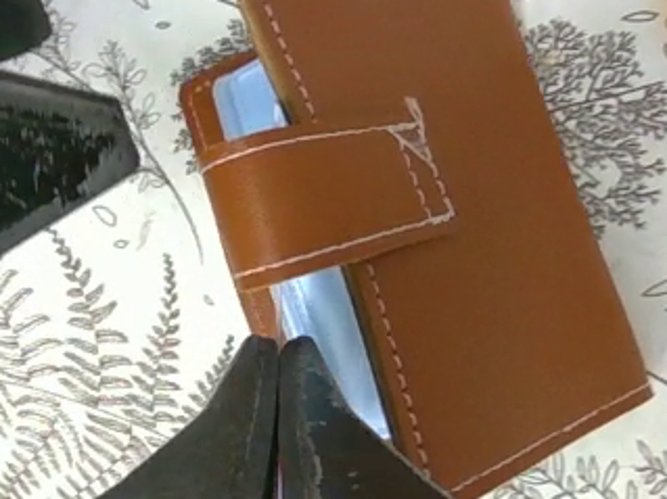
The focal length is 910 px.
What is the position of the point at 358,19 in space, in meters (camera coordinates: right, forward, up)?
(0.004, 0.157, 0.040)

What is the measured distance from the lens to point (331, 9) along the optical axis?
6.06 inches

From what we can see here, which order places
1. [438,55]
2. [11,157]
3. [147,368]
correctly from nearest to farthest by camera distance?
[11,157] → [438,55] → [147,368]

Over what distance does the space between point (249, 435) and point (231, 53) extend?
147 millimetres

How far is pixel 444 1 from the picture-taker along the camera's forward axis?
174mm

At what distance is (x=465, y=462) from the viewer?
0.146 meters

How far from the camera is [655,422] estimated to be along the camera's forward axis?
0.191 m

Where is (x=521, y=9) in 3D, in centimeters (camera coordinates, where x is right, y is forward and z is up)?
(4.0, 19.8, 5.2)

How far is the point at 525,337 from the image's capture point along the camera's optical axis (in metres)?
0.161

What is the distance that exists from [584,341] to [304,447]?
9.0 centimetres

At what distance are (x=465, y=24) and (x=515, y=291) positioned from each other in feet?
0.174

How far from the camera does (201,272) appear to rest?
233 millimetres

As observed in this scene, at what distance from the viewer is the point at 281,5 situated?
0.148 meters

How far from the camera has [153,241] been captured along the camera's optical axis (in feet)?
0.785

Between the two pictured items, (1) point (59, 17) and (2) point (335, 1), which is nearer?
(2) point (335, 1)

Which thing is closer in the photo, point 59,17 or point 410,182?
point 410,182

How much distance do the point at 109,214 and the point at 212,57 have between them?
0.170 feet

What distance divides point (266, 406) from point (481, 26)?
0.102 metres

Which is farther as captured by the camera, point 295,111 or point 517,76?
point 517,76

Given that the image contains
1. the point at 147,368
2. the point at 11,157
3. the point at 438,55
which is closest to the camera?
the point at 11,157

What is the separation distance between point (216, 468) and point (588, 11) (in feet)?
0.465

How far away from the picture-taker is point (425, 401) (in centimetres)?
14.4

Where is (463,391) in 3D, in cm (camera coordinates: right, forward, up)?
(2.1, 15.0, -2.3)
